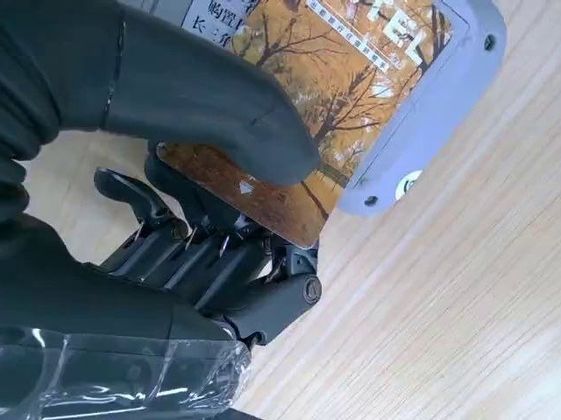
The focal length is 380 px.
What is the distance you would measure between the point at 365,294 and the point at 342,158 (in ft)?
0.31

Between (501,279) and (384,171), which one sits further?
(501,279)

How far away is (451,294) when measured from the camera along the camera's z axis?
0.19 m

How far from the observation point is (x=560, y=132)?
158mm

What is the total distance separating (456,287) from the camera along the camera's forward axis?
19.3cm

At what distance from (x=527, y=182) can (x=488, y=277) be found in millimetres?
53

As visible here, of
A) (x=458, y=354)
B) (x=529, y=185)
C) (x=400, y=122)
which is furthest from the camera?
(x=458, y=354)

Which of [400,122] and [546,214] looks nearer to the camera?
[400,122]

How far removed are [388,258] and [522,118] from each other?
0.08 metres

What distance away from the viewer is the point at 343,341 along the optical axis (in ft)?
0.67

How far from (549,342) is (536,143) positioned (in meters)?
0.13

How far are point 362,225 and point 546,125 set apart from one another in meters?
0.09

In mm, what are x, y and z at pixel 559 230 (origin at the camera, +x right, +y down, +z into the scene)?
(137, 10, 180)

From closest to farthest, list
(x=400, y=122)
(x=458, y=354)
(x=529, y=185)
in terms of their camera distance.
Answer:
(x=400, y=122)
(x=529, y=185)
(x=458, y=354)

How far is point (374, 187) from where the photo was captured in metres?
0.14

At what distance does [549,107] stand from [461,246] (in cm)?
7.1

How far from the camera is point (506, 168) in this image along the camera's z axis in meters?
0.16

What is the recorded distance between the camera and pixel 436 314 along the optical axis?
7.89 inches

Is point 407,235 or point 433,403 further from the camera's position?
point 433,403

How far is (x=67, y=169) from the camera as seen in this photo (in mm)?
154

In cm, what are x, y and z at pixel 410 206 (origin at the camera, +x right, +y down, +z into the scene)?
(5.9, -0.2, 16.9)

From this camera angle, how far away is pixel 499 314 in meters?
0.20

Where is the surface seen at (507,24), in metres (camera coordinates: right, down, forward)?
(0.085, -0.070, 0.139)
